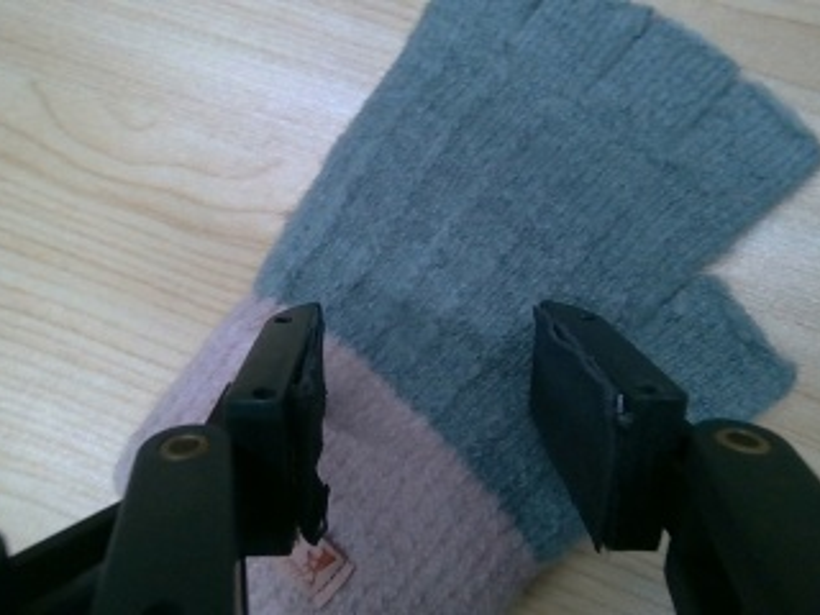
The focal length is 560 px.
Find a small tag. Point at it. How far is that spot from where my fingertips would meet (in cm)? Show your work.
Where the fingertips would meet: at (427, 339), depth ≈ 11.2 cm
Small tag: at (319, 565), depth ≈ 10.1 cm
Forward = object depth - fingertip depth = 10.1 - 11.2 = -1.1 cm
Right of the fingertips ≈ -2.1 cm
Down from the fingertips ≈ 4.1 cm
Distance = √(forward² + right² + down²) = √((-1.1)² + (-2.1)² + 4.1²) = 4.7 cm
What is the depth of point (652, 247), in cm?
11.6
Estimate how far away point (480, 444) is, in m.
0.110
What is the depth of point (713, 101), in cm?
11.9
